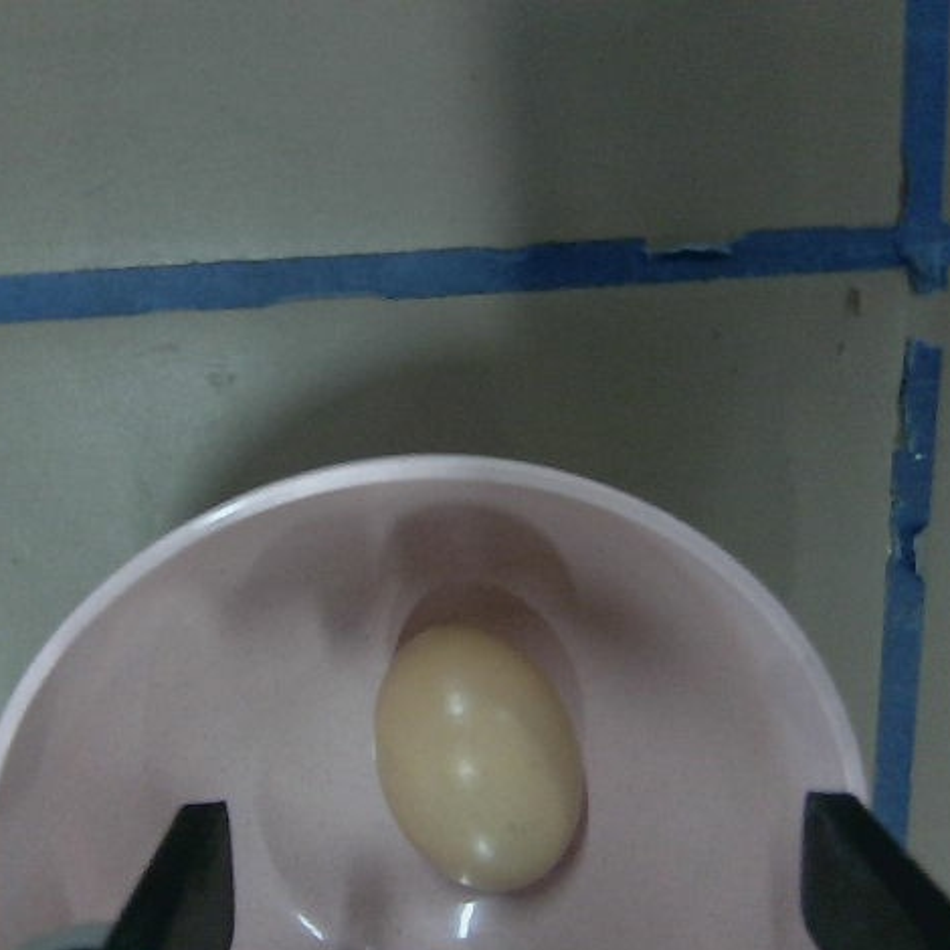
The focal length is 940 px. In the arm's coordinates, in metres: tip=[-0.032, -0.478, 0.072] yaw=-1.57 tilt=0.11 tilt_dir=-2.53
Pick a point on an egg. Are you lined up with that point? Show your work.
Egg: at (478, 748)
Spot straight below the gripper: (488, 742)
Error right in the picture: about -0.002 m
Error up in the picture: about -0.001 m
Picture right, in the arm's axes = (cos(yaw), sin(yaw)) = (cos(-1.57), sin(-1.57)) = (0.001, -1.000)
Picture up, in the arm's axes = (-sin(yaw), cos(yaw)) = (1.000, 0.001)
Move = error right * picture right + error up * picture up = -0.002 * (0.001, -1.000) + (-0.001) * (1.000, 0.001) = (-0.001, 0.002) m
Target = tip + move = (-0.032, -0.478) + (-0.001, 0.002) = (-0.033, -0.476) m
Length of the move = sqrt((-0.001)^2 + 0.002^2) = 0.002 m
Lined up (within 0.02 m)? 0.002 < 0.02, so yes
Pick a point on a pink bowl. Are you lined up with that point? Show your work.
Pink bowl: at (217, 672)
Spot straight below the gripper: (488, 742)
Error right in the picture: about -0.057 m
Error up in the picture: about 0.010 m
Picture right, in the arm's axes = (cos(yaw), sin(yaw)) = (cos(-1.57), sin(-1.57)) = (0.001, -1.000)
Picture up, in the arm's axes = (-sin(yaw), cos(yaw)) = (1.000, 0.001)
Move = error right * picture right + error up * picture up = -0.057 * (0.001, -1.000) + 0.010 * (1.000, 0.001) = (0.010, 0.057) m
Target = tip + move = (-0.032, -0.478) + (0.010, 0.057) = (-0.022, -0.421) m
Length of the move = sqrt(0.010^2 + 0.057^2) = 0.058 m
Lined up (within 0.02 m)? 0.058 >= 0.02, so no
